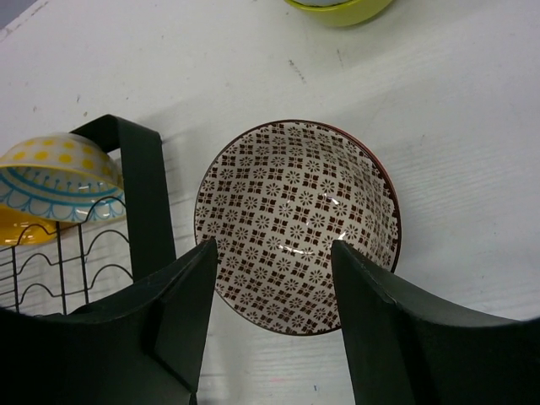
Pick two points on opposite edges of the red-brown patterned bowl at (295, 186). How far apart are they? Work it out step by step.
Actual size ≈ 11.6 cm
Edge pixels: (223, 298), (367, 148)
Size in pixels = √((367 − 223)² + (298 − 148)²) = 208 px
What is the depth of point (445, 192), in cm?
23.0
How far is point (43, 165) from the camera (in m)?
0.25
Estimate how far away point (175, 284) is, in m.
0.09
